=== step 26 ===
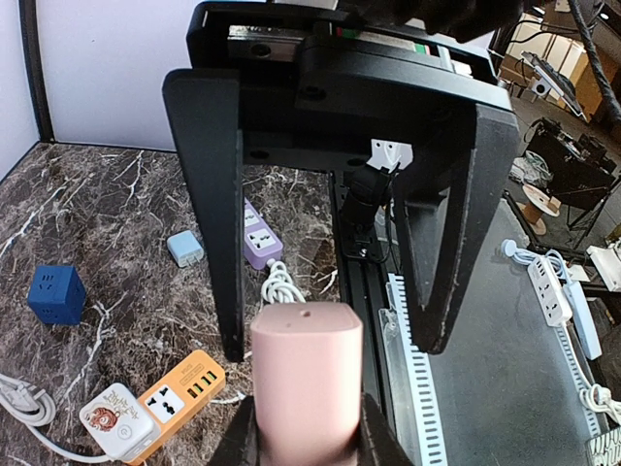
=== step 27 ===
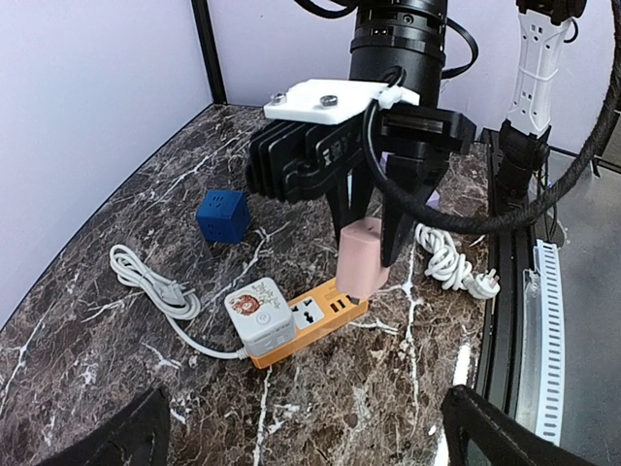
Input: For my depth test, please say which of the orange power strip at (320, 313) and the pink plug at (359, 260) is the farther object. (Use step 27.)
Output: The orange power strip.
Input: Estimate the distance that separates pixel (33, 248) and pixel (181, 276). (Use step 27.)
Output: 33.1 cm.
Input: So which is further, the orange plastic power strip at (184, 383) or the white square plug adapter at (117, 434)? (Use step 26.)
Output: The orange plastic power strip.
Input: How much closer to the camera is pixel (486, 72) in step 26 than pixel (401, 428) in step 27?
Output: 21.0 cm.
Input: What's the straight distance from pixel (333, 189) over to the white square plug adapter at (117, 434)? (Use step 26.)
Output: 57.4 cm.
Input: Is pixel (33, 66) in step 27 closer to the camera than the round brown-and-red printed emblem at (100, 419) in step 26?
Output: No.
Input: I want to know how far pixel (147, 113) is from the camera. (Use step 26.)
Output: 66.8 cm.
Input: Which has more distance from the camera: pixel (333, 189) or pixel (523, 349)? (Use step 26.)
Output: Pixel (333, 189).
